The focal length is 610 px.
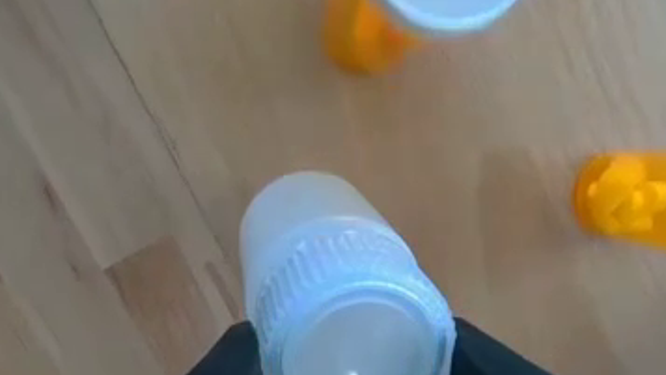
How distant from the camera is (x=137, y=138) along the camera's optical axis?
281 millimetres

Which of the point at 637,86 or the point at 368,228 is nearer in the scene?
the point at 368,228

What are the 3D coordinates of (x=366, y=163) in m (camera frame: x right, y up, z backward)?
(0.008, 0.006, -0.150)

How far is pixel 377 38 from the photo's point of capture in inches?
5.24

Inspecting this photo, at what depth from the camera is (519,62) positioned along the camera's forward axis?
0.155 m

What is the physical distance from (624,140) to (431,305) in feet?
0.308

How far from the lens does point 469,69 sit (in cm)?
15.3

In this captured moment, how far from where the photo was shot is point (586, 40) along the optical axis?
15.7 cm

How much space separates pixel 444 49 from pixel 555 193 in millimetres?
46

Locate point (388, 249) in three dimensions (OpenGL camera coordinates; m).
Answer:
(0.009, -0.011, -0.103)

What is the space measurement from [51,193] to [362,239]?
221mm

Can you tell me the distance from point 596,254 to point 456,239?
1.51 inches

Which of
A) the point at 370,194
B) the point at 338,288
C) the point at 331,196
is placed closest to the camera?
the point at 338,288

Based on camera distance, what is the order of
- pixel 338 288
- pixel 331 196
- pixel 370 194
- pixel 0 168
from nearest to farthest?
pixel 338 288, pixel 331 196, pixel 370 194, pixel 0 168

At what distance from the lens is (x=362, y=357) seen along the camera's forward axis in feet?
0.303

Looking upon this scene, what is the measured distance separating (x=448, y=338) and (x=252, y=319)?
1.30 inches

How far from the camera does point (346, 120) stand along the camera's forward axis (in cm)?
14.9

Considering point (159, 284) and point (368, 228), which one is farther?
point (159, 284)

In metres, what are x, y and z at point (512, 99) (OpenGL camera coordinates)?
(0.044, 0.021, -0.155)

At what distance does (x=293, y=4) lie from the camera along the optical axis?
0.145 metres

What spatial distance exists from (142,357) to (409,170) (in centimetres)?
19.7

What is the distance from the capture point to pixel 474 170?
0.155 m

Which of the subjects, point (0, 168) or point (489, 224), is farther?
point (0, 168)
